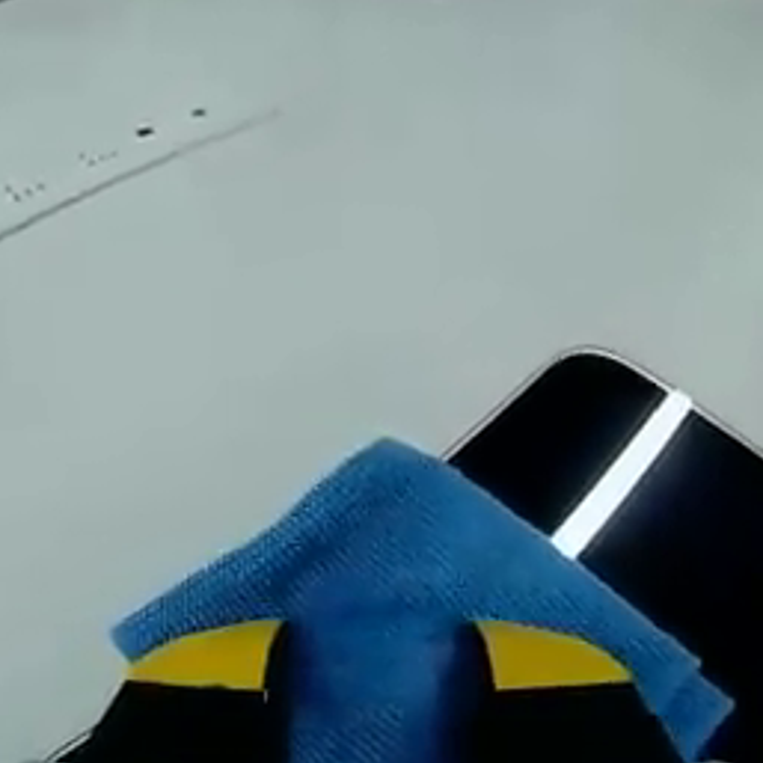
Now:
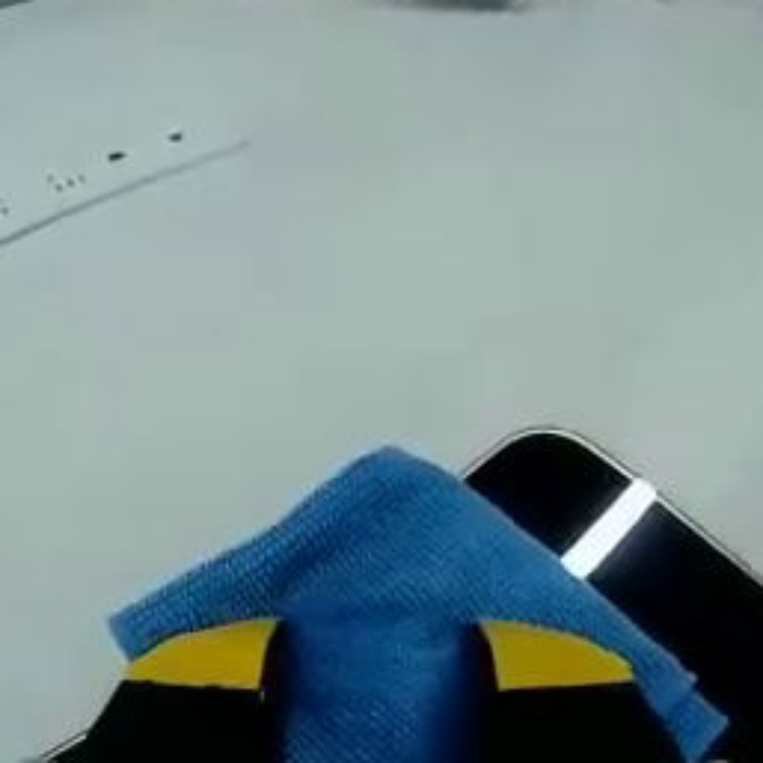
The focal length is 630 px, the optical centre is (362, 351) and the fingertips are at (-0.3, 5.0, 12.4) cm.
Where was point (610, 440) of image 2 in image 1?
[638, 355]
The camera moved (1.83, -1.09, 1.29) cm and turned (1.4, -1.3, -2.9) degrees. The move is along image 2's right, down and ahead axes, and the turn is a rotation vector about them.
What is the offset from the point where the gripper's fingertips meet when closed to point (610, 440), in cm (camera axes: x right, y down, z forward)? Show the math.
Same point in image 1: (638, 355)
Lens distortion: too large to triangulate
Depth: about 18.0 cm
Right of the camera: about 7.5 cm
Down from the camera: about 2.7 cm
Offset = (right, down, depth) - fingertips = (7.5, 2.7, 18.0) - (-0.3, 5.0, 12.4) = (7.8, -2.3, 5.6) cm
If I closed now, would that point be between the fingertips? no
